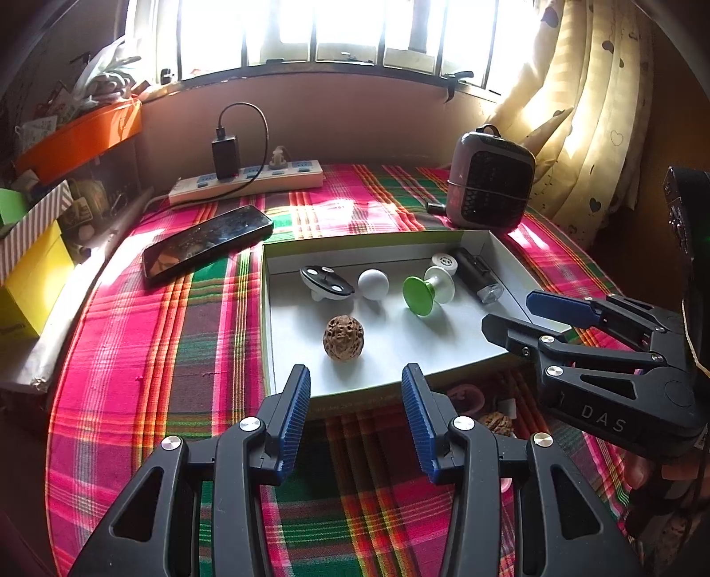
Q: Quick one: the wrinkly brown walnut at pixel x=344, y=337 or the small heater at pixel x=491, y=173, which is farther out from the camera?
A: small heater
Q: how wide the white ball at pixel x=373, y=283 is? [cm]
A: 2.5
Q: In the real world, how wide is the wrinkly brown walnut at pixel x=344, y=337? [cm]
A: 2.7
